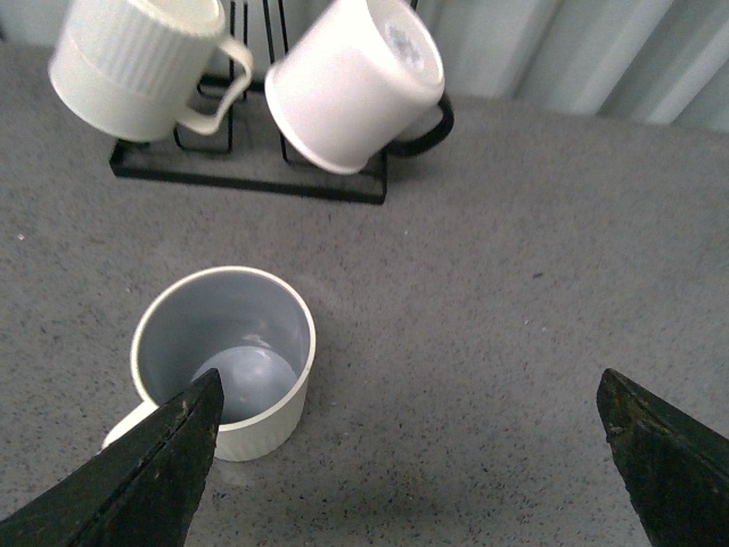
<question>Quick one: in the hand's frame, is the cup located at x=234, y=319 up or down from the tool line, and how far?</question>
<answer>Move the gripper 9.1 centimeters down.</answer>
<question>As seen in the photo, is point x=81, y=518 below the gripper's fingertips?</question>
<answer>Yes.</answer>
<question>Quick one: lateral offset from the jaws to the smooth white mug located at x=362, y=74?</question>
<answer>Roughly 1.0 centimeters to the left.</answer>
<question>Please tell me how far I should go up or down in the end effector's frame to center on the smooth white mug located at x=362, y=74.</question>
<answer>Estimate: 4.1 centimeters up.</answer>
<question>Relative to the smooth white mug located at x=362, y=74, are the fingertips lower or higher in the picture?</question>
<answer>The fingertips are lower in the picture.</answer>
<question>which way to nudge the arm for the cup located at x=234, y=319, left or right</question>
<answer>It's left for the cup located at x=234, y=319.</answer>
